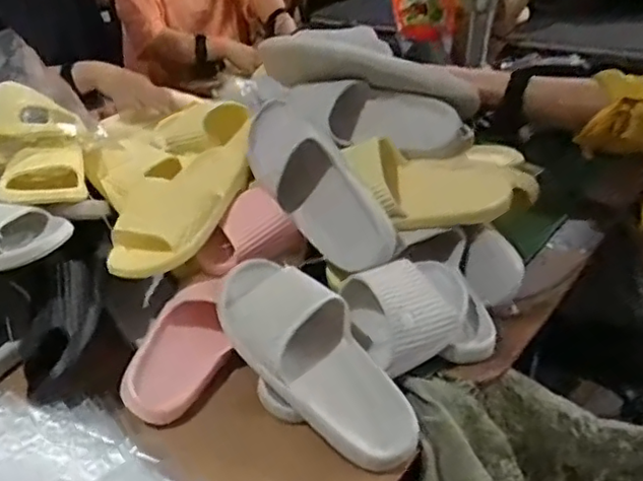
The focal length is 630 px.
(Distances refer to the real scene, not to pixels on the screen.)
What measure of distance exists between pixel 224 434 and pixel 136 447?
3.48 inches

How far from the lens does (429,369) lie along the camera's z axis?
0.709 meters

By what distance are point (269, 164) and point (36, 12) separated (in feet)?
3.165

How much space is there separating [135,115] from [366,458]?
83.1cm

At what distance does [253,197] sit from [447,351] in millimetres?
289

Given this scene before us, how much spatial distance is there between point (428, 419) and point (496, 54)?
1185 mm

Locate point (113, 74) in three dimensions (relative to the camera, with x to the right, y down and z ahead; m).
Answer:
(-0.385, -0.304, 1.155)

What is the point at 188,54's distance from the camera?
1653 millimetres

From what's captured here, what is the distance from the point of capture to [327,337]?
0.638m

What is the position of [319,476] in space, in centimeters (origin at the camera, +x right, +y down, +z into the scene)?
(-0.2, 21.9, 57.4)

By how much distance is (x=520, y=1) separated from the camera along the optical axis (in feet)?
5.073

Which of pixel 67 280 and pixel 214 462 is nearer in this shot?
pixel 214 462

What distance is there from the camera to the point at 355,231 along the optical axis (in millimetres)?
758

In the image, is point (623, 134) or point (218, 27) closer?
point (623, 134)

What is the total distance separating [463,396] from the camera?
2.222 ft

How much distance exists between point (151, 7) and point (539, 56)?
3.158 ft

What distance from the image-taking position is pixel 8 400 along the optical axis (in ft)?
1.992

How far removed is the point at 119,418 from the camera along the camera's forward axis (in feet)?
1.976

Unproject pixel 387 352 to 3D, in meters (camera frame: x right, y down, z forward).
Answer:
(0.066, 0.118, 0.664)

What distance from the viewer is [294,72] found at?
3.095ft

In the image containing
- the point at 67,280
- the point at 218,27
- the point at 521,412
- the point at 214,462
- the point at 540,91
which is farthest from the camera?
the point at 218,27

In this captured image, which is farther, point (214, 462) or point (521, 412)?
point (521, 412)

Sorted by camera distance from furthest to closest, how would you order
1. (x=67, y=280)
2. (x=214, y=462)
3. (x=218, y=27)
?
(x=218, y=27)
(x=67, y=280)
(x=214, y=462)
